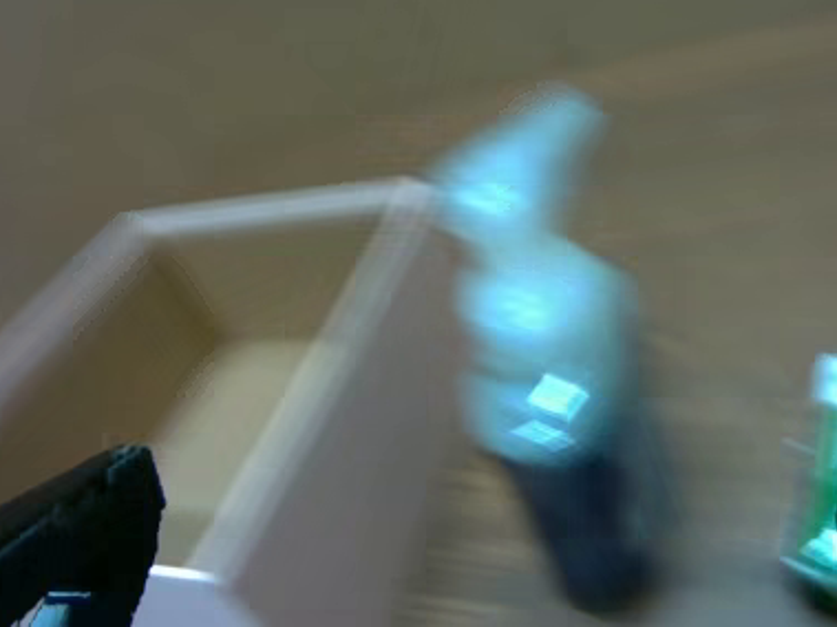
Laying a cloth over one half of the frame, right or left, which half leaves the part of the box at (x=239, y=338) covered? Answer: left
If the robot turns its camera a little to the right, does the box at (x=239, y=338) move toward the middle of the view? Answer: no
